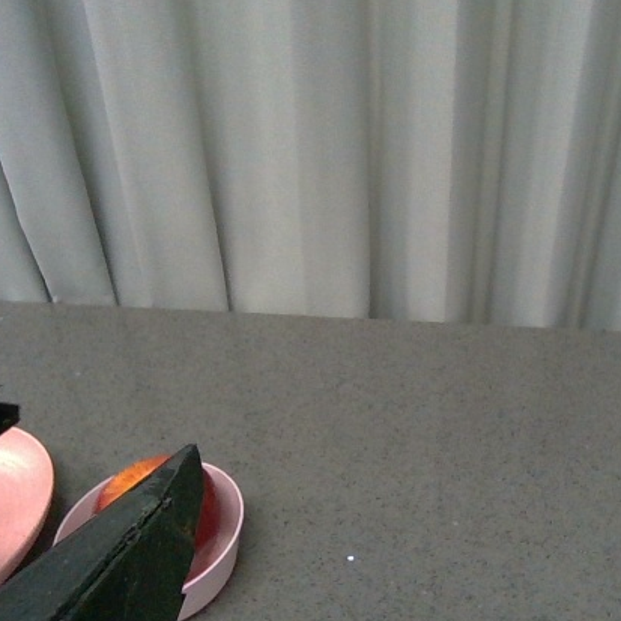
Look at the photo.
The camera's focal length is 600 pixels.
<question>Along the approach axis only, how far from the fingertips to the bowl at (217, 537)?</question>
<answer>21.1cm.</answer>
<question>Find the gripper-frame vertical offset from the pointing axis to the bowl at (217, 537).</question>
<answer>Down: 26.7cm.</answer>
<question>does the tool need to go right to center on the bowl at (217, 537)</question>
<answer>Nope.</answer>
